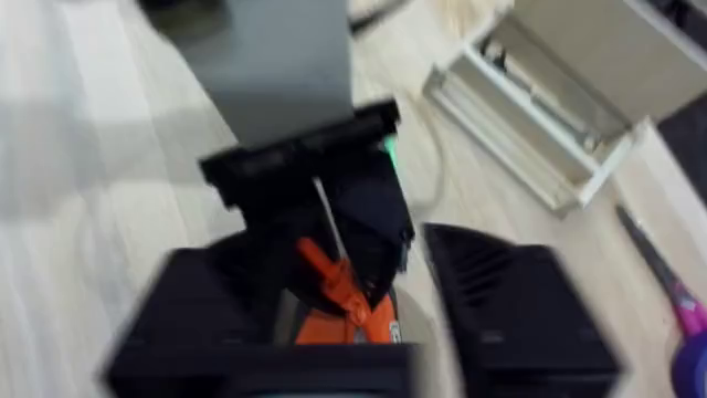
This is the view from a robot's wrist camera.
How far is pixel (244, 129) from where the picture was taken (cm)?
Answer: Around 18.1 cm.
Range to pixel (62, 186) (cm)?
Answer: Roughly 32.6 cm.
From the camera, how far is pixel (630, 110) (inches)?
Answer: Maybe 15.2 in.
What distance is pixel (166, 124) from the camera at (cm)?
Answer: Estimated at 35.8 cm.
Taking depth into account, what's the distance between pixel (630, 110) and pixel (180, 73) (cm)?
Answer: It's about 42.6 cm.
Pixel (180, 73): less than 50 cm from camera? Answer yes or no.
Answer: Yes
